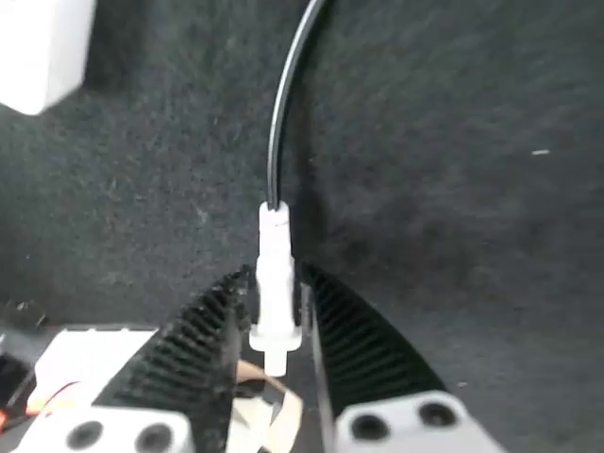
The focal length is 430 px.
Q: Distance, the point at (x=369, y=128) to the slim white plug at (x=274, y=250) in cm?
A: 4.1 centimeters.
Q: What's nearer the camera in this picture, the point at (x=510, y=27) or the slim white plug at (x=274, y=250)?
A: The point at (x=510, y=27).
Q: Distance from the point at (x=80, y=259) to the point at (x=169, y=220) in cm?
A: 4.1 centimeters.
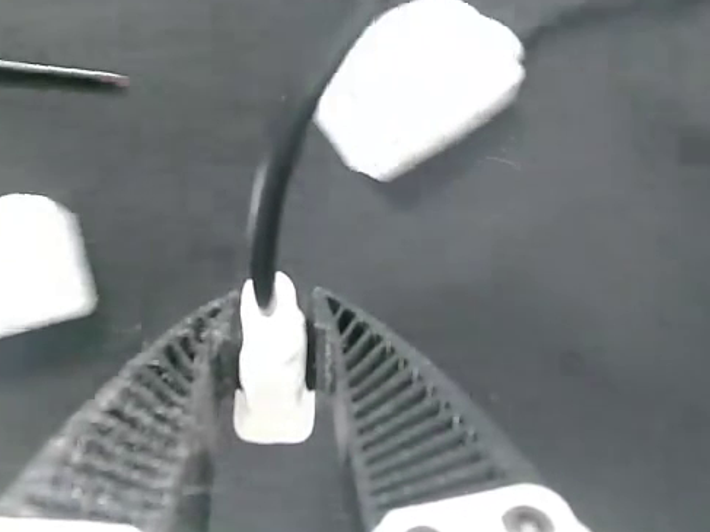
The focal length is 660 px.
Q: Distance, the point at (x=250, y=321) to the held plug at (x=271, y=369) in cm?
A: 1.0 centimeters.
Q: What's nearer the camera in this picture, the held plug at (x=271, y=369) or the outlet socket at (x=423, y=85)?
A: The held plug.
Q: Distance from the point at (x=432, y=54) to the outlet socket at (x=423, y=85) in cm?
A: 0.9 centimeters.
